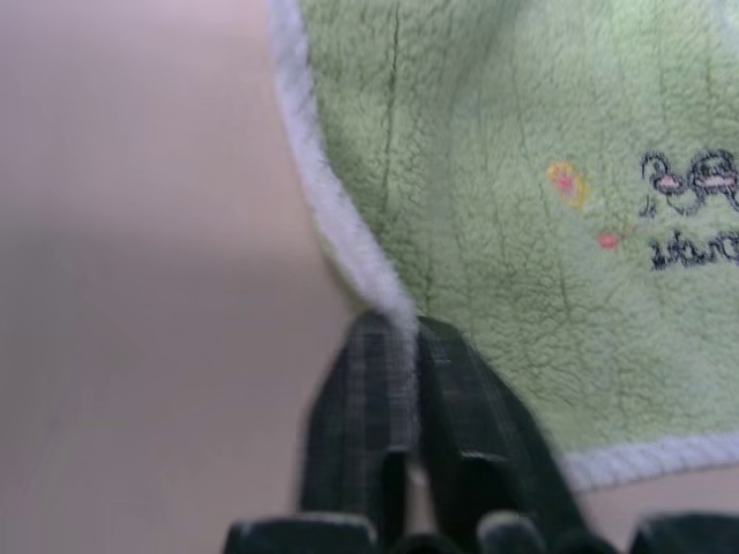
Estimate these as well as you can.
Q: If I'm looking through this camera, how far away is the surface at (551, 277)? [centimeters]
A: approx. 10.7 centimeters
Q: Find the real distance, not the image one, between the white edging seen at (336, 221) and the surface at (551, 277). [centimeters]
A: approx. 5.2 centimeters
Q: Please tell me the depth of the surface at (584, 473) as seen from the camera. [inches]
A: approx. 3.8 inches
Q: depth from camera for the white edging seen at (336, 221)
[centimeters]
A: approx. 9.6 centimeters
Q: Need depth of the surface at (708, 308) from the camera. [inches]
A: approx. 4.5 inches
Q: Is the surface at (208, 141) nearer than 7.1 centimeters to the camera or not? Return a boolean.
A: false
